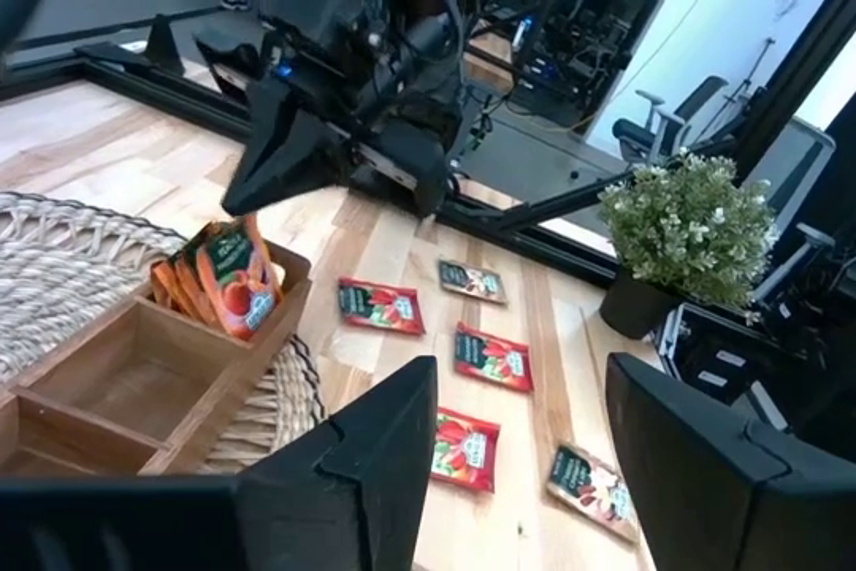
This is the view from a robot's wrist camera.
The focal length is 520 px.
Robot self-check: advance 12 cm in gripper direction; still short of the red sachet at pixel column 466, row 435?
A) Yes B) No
A)

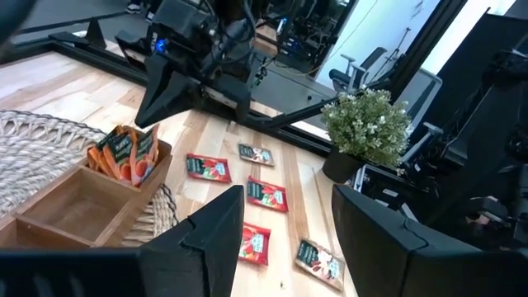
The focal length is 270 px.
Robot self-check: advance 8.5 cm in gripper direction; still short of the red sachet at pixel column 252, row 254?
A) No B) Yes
B)

